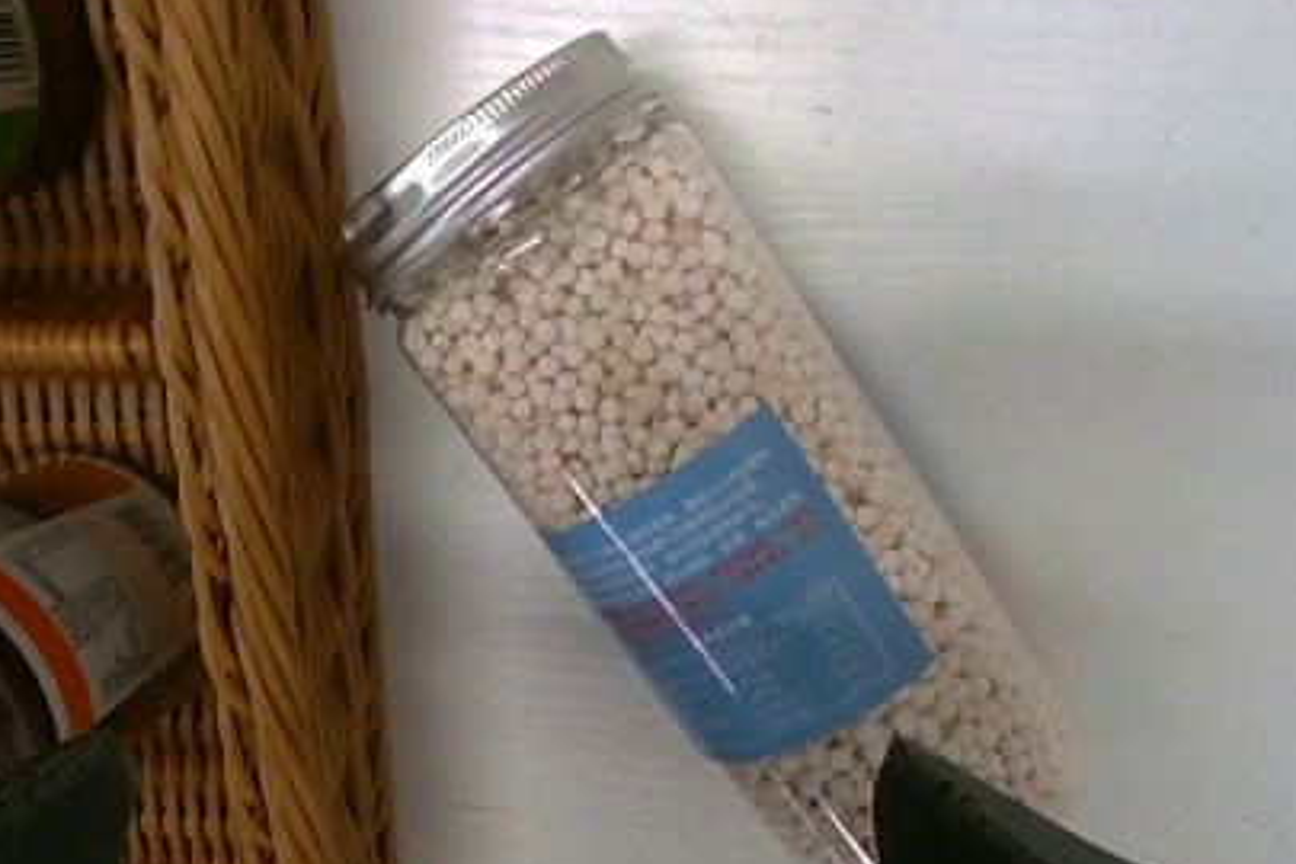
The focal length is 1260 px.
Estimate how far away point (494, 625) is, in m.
0.273
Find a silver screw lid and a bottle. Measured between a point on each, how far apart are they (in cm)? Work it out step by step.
Silver screw lid: pixel (475, 168), depth ≈ 18.1 cm
Bottle: pixel (590, 299), depth ≈ 19.2 cm
Gap in the image plane ≈ 2.4 cm
Depth gap = 19.2 - 18.1 = 1.1 cm
Total distance = √(gap in the image plane² + depth gap²) = √(2.4² + 1.1²) = 2.6 cm
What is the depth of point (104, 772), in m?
0.142
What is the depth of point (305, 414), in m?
0.234
